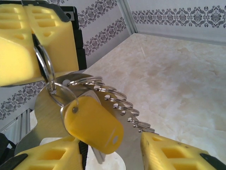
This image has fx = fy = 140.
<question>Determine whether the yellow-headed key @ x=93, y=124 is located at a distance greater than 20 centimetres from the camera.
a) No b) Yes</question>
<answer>a</answer>
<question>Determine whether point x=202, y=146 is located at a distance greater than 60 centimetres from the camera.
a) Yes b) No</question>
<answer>b</answer>
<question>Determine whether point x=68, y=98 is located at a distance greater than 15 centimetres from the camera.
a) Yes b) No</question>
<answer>b</answer>
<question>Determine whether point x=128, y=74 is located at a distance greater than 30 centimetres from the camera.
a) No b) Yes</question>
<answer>b</answer>
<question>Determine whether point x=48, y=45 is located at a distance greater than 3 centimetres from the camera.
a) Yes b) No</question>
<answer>a</answer>
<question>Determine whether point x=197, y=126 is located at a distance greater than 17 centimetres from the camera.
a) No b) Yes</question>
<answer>b</answer>
